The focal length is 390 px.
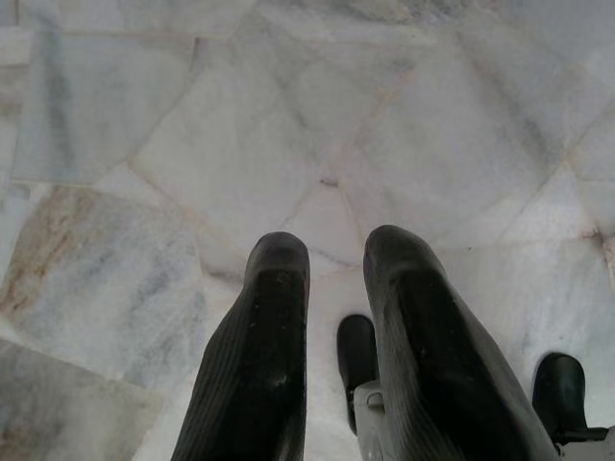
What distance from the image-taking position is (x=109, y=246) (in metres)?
0.719

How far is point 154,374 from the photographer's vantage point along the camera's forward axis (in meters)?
0.683

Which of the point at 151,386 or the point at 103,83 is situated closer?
the point at 151,386

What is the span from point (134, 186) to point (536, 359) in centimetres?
76.4

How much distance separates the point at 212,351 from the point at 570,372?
2.334 ft

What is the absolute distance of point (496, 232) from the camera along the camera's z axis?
0.659 meters

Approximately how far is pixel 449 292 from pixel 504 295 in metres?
0.647

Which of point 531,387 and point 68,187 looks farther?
point 68,187

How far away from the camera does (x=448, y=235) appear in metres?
0.665

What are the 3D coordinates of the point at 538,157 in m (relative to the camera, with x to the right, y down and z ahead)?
(0.398, -0.128, 0.667)

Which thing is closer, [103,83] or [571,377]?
[571,377]

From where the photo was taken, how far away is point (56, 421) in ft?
2.280

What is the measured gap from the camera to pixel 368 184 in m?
0.687

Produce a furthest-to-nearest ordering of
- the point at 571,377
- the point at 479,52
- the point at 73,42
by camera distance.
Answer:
the point at 73,42
the point at 479,52
the point at 571,377

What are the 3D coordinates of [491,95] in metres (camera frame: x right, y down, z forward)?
(0.326, -0.243, 0.687)

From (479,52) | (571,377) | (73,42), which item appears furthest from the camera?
(73,42)

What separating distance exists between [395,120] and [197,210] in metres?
0.393

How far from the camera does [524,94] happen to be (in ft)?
2.240

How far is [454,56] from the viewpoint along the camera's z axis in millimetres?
701

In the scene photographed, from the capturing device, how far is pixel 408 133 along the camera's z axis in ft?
2.265

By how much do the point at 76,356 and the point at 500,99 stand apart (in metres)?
0.890

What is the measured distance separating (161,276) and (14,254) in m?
0.299

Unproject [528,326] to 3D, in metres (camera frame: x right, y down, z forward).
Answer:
(0.363, 0.155, 0.637)
